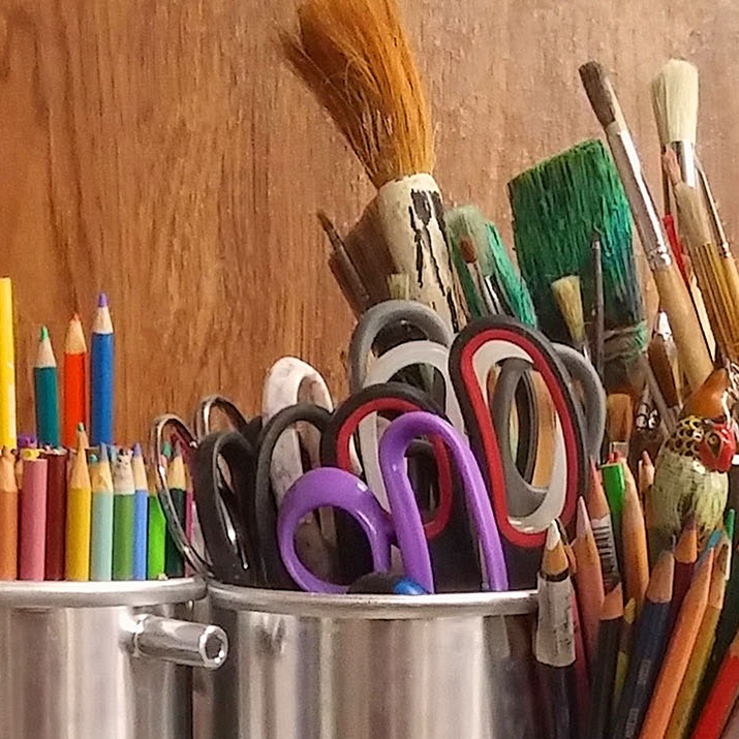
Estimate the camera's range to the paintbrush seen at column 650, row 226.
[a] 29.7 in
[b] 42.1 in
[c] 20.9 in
a

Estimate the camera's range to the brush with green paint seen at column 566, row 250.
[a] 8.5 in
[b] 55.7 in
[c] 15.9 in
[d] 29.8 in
d

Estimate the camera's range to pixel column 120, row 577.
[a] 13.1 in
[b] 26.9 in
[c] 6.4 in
b

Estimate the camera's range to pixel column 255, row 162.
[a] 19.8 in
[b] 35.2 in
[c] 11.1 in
b

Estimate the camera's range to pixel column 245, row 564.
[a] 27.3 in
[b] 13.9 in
a

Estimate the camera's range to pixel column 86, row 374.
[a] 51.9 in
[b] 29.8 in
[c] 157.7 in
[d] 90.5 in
b

